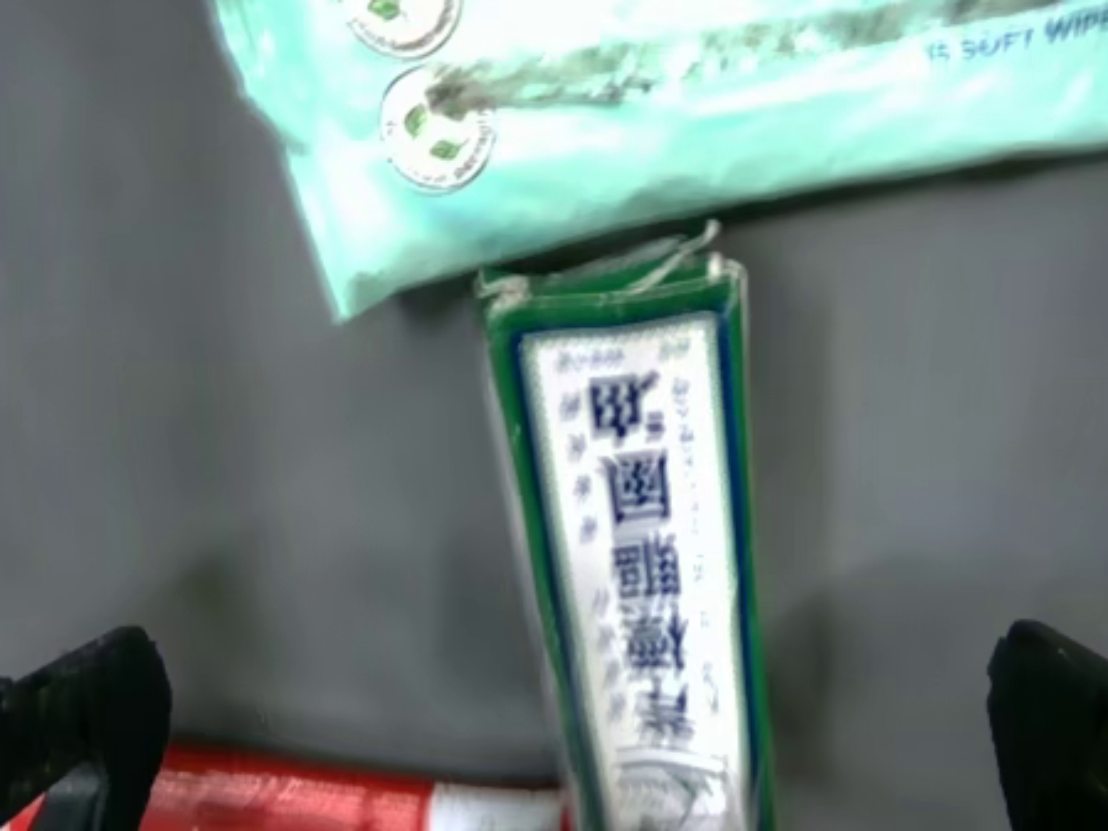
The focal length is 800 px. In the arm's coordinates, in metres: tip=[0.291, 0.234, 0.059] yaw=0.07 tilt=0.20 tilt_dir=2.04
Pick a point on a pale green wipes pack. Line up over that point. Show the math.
Pale green wipes pack: at (778, 67)
Going straight down, the gripper lands at: (582, 612)
Error right in the picture ~ 0.022 m
Error up in the picture ~ 0.069 m
Picture right, in the arm's axes = (cos(yaw), sin(yaw)) = (cos(0.07), sin(0.07)) = (0.998, 0.070)
Picture up, in the arm's axes = (-sin(yaw), cos(yaw)) = (-0.070, 0.998)
Move = error right * picture right + error up * picture up = 0.022 * (0.998, 0.070) + 0.069 * (-0.070, 0.998) = (0.017, 0.070) m
Target = tip + move = (0.291, 0.234) + (0.017, 0.070) = (0.308, 0.304) m
Length of the move = sqrt(0.017**2 + 0.070**2) = 0.072 m
Lined up before moving (within 0.02 m)? 0.072 >= 0.02, so no
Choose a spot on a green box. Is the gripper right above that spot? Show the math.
Green box: at (630, 563)
Going straight down, the gripper lands at: (582, 612)
Error right in the picture ~ 0.007 m
Error up in the picture ~ 0.008 m
Picture right, in the arm's axes = (cos(yaw), sin(yaw)) = (cos(0.07), sin(0.07)) = (0.998, 0.070)
Picture up, in the arm's axes = (-sin(yaw), cos(yaw)) = (-0.070, 0.998)
Move = error right * picture right + error up * picture up = 0.007 * (0.998, 0.070) + 0.008 * (-0.070, 0.998) = (0.006, 0.008) m
Target = tip + move = (0.291, 0.234) + (0.006, 0.008) = (0.297, 0.242) m
Length of the move = sqrt(0.006**2 + 0.008**2) = 0.010 m
Lined up (within 0.02 m)? 0.010 < 0.02, so yes
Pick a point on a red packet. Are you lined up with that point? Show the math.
Red packet: at (287, 792)
Going straight down, the gripper lands at: (582, 612)
Error right in the picture ~ -0.057 m
Error up in the picture ~ -0.058 m
Picture right, in the arm's axes = (cos(yaw), sin(yaw)) = (cos(0.07), sin(0.07)) = (0.998, 0.070)
Picture up, in the arm's axes = (-sin(yaw), cos(yaw)) = (-0.070, 0.998)
Move = error right * picture right + error up * picture up = -0.057 * (0.998, 0.070) + (-0.058) * (-0.070, 0.998) = (-0.053, -0.062) m
Target = tip + move = (0.291, 0.234) + (-0.053, -0.062) = (0.238, 0.172) m
Length of the move = sqrt((-0.053)**2 + (-0.062)**2) = 0.082 m
Lined up (within 0.02 m)? 0.082 >= 0.02, so no
